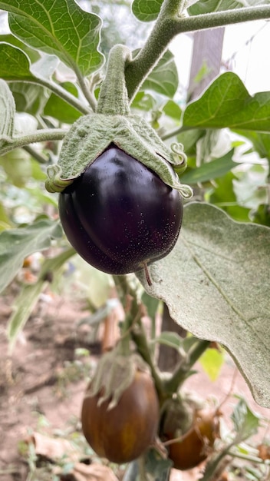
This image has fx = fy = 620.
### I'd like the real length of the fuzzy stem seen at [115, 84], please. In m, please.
Probably 0.047 m.

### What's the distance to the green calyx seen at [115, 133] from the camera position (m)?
It's about 0.399 m away.

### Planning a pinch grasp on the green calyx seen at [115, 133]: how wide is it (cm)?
10.3 cm

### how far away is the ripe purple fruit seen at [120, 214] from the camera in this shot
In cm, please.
38.5 cm from the camera.

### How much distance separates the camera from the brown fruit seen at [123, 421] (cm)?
That's 65.3 cm.

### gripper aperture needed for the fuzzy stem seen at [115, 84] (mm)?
Maybe 16 mm.

